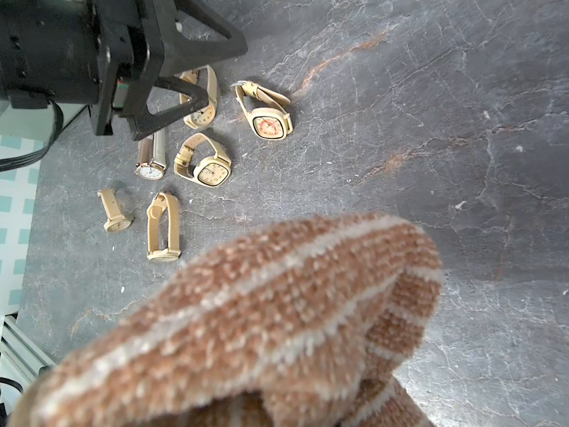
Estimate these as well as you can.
Query: In terms of distance from the camera, by what margin does the watch located at column 269, row 118 exceed point column 498, row 262, in cm?
Result: 8.9
Query: In terms of distance from the camera, by what margin does point column 195, row 201 exceed point column 541, row 194, in cm?
Result: 16.4
Query: In terms of distance from the camera, by what margin does point column 33, row 232 exceed point column 200, row 125, in cm?
Result: 24.6
Query: In terms of distance from the camera, by what margin does point column 347, row 39 exceed point column 543, row 198, in cm?
Result: 8.1
Query: How long would a straight line from point column 498, row 262 to point column 200, row 125 be, in cm?
Result: 30.5
Query: If you stretched a string from the watch located at column 269, row 118 straight to point column 541, row 194, how long would it be, in cm?
Result: 21.4
Query: Now find how far point column 195, row 201 is from point column 543, row 198. (in cm)
Result: 31.5
